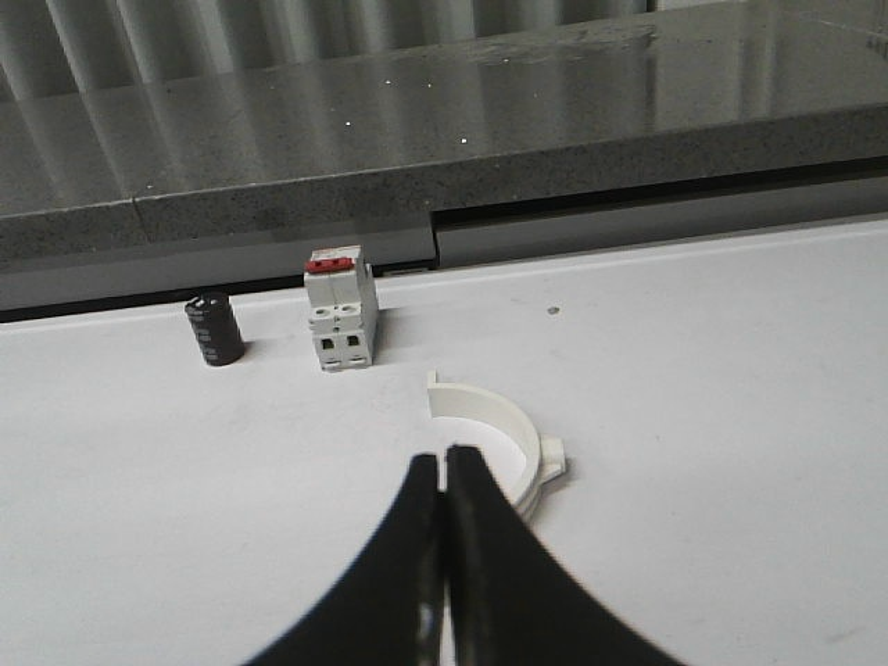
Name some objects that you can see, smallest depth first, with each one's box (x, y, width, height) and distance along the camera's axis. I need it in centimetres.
1. white curved plastic part: [427, 370, 139, 148]; 34.5 cm
2. black cylinder: [185, 291, 61, 75]; 47.8 cm

